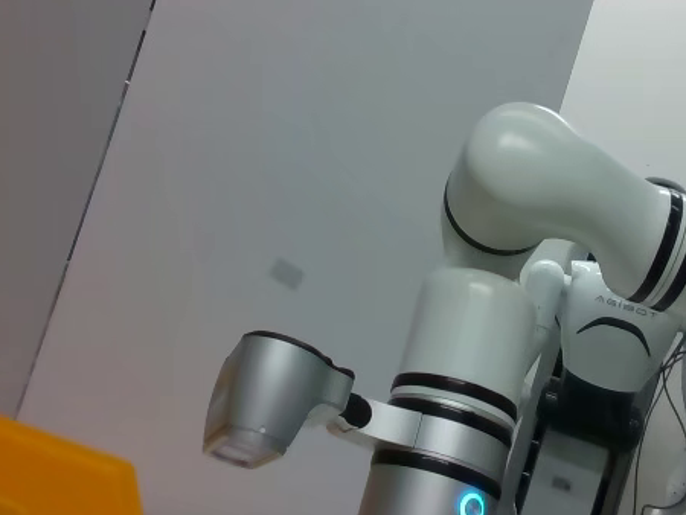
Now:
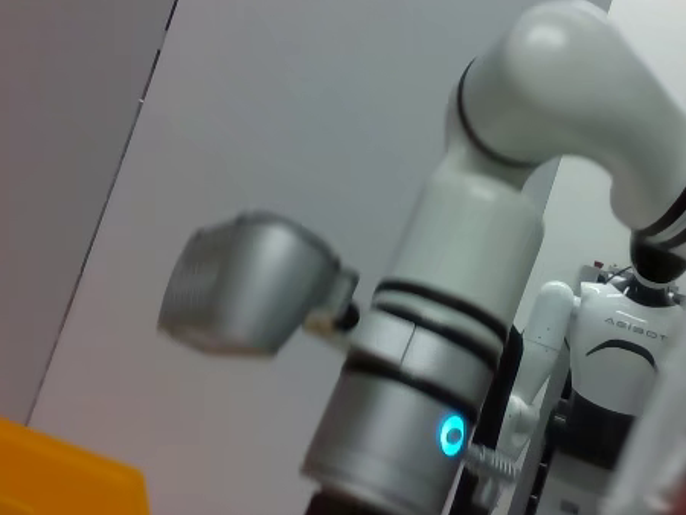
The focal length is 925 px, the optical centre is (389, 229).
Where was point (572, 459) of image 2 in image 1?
[563, 436]
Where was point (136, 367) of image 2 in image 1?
[126, 356]
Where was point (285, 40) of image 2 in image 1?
[271, 23]
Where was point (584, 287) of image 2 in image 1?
[574, 265]
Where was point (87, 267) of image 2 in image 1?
[74, 256]
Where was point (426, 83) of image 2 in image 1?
[414, 66]
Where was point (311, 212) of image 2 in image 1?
[300, 198]
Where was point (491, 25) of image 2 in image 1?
[479, 6]
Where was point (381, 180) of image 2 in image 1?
[370, 165]
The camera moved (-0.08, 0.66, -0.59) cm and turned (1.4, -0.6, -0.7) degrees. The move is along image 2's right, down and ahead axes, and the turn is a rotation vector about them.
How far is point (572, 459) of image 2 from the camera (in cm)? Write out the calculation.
Match in image 1: (563, 436)
Lens distortion: small
Without the rotation = (563, 436) rotated by (-1.4, 0.6, 0.7) degrees = (571, 463)
Shift in y = 463 − 459 = 4 px, too small to triangulate
Depth ≈ 257.5 cm
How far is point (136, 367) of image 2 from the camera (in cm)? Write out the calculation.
Match in image 1: (126, 356)
Lens distortion: small
Without the rotation = (126, 356) rotated by (-1.4, 0.6, 0.7) degrees = (134, 376)
Shift in y = 376 − 367 = 9 px, too small to triangulate
Depth ≈ 88.8 cm
